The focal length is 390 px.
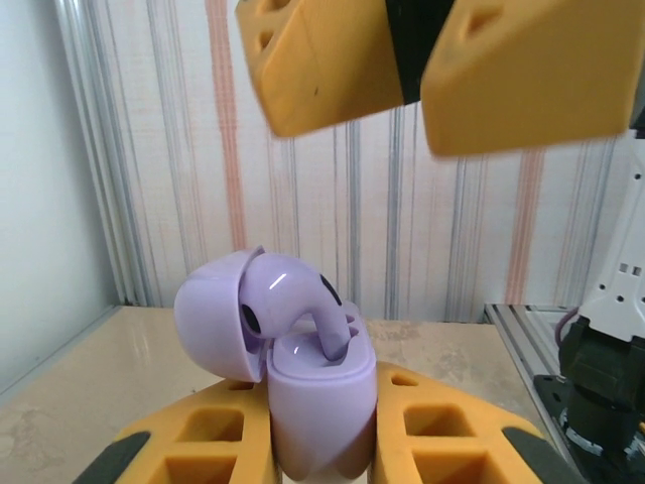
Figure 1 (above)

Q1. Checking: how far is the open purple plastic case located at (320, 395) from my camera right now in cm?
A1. about 6.7 centimeters

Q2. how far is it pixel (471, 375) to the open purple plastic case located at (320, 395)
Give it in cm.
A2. about 55.9 centimeters

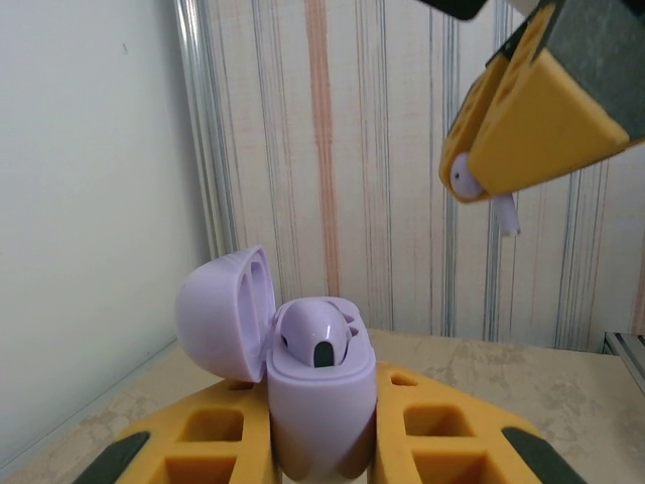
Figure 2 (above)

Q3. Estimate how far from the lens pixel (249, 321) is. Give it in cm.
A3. about 7.4 centimeters

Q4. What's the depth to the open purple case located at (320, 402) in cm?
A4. about 6.3 centimeters

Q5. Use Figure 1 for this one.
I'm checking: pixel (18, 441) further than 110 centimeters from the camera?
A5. no

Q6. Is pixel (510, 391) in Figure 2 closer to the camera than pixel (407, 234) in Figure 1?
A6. yes

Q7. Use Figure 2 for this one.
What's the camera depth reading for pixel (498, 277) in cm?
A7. about 68.3 centimeters

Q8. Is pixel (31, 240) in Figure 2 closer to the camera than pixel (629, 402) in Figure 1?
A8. no

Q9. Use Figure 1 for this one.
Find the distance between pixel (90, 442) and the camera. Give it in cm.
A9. about 46.5 centimeters

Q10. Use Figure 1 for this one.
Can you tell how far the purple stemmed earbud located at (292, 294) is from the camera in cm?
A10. about 6.9 centimeters

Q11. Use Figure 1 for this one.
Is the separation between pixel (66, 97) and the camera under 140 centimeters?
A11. yes

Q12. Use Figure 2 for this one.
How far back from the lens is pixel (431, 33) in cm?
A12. about 62.6 centimeters

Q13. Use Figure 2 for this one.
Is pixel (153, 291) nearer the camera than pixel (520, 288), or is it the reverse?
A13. pixel (520, 288)

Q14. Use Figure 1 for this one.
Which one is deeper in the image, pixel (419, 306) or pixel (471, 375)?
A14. pixel (419, 306)

